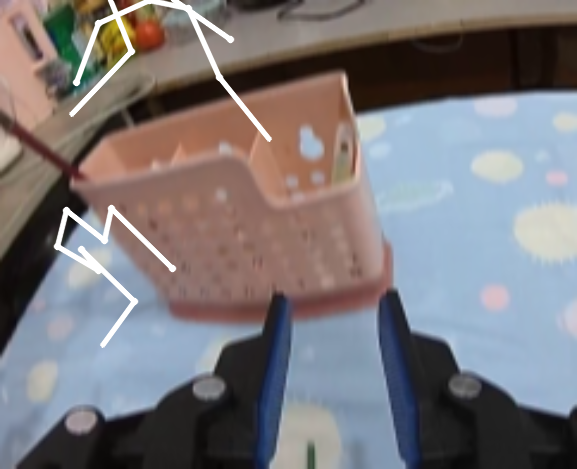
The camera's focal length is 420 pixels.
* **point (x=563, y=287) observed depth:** 0.240 m
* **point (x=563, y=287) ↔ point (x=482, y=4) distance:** 0.554 m
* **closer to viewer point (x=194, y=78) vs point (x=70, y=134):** Point (x=70, y=134)
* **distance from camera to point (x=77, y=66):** 0.810 m
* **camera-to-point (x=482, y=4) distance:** 0.576 m
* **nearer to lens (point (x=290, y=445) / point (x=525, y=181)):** Point (x=290, y=445)
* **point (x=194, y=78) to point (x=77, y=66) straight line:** 0.346 m
